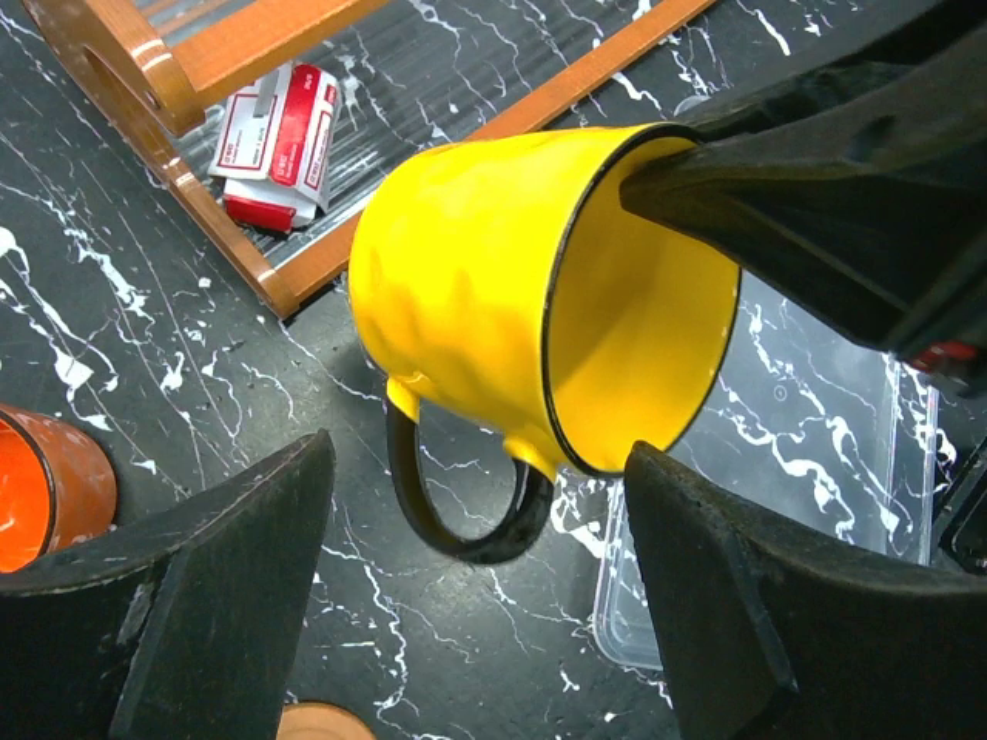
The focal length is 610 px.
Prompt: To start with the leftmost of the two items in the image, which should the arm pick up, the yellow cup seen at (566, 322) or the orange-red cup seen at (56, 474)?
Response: the orange-red cup

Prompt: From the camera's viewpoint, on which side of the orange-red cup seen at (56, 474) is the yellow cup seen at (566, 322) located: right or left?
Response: right

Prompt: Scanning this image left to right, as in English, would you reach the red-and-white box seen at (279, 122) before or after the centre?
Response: before

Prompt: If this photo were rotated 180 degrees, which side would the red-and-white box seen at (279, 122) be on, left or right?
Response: right

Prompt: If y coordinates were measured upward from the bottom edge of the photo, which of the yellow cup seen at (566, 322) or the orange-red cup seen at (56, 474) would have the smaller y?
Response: the orange-red cup

